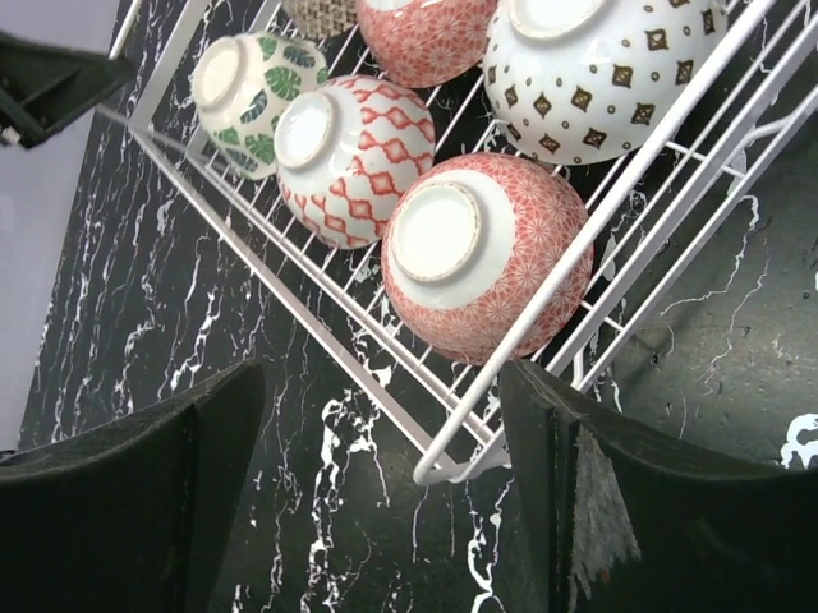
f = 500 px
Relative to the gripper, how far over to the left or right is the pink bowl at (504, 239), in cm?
5.1 right
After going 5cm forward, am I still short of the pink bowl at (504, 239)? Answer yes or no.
Yes
